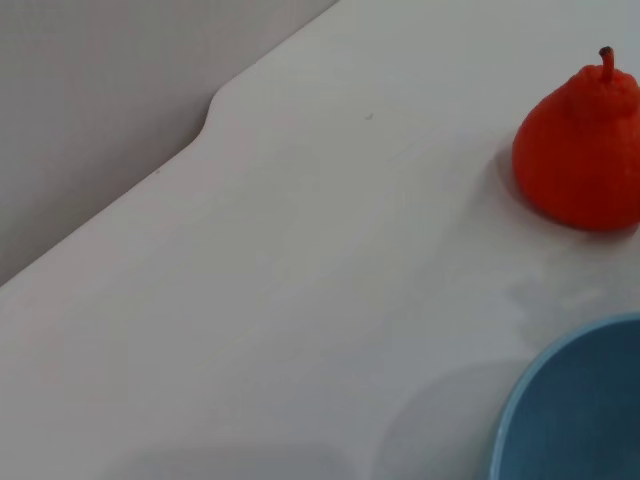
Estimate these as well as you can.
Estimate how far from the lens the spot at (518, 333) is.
Roughly 292 mm from the viewpoint.

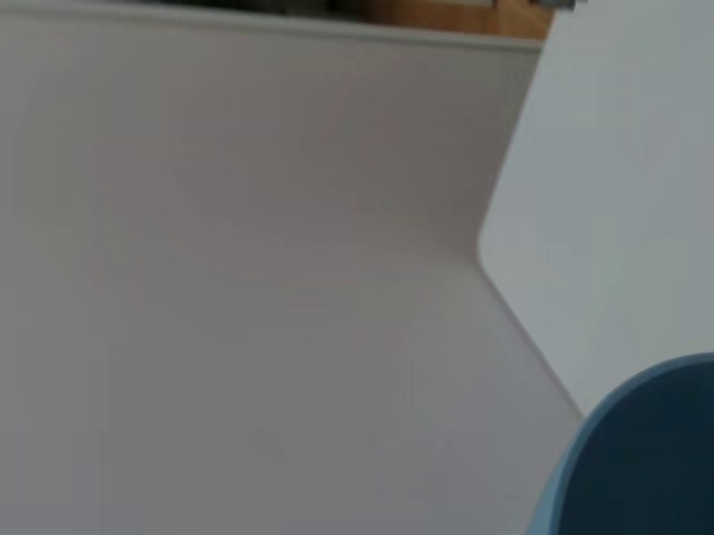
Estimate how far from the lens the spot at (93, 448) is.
Roughly 457 mm from the viewpoint.

